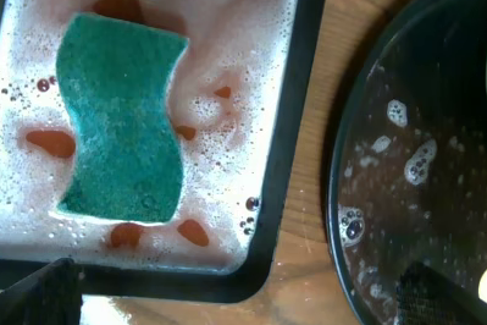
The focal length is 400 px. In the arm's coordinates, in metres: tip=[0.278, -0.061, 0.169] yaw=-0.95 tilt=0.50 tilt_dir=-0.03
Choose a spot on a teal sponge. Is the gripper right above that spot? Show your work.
Teal sponge: at (121, 121)
Where the gripper would land: (159, 181)
Error right in the picture ≈ -0.021 m
Error up in the picture ≈ 0.036 m
Picture right, in the arm's axes = (cos(yaw), sin(yaw)) = (cos(-0.95), sin(-0.95)) = (0.582, -0.813)
Picture up, in the arm's axes = (-sin(yaw), cos(yaw)) = (0.813, 0.582)
Move = error right · picture right + error up · picture up = -0.021 · (0.582, -0.813) + 0.036 · (0.813, 0.582) = (0.017, 0.038) m
Target = tip + move = (0.278, -0.061) + (0.017, 0.038) = (0.295, -0.023) m
Length of the move = √(0.017² + 0.038²) = 0.042 m
Lined up (within 0.02 m)? 0.042 ≥ 0.02, so no
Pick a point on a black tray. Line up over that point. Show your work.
Black tray: at (420, 104)
Where the gripper would land: (159, 181)
Error right in the picture ≈ 0.207 m
Error up in the picture ≈ 0.050 m
Picture right, in the arm's axes = (cos(yaw), sin(yaw)) = (cos(-0.95), sin(-0.95)) = (0.582, -0.813)
Picture up, in the arm's axes = (-sin(yaw), cos(yaw)) = (0.813, 0.582)
Move = error right · picture right + error up · picture up = 0.207 · (0.582, -0.813) + 0.050 · (0.813, 0.582) = (0.161, -0.139) m
Target = tip + move = (0.278, -0.061) + (0.161, -0.139) = (0.439, -0.200) m
Length of the move = √(0.161² + (-0.139)²) = 0.213 m
Lined up before the move (within 0.02 m)? 0.213 ≥ 0.02, so no
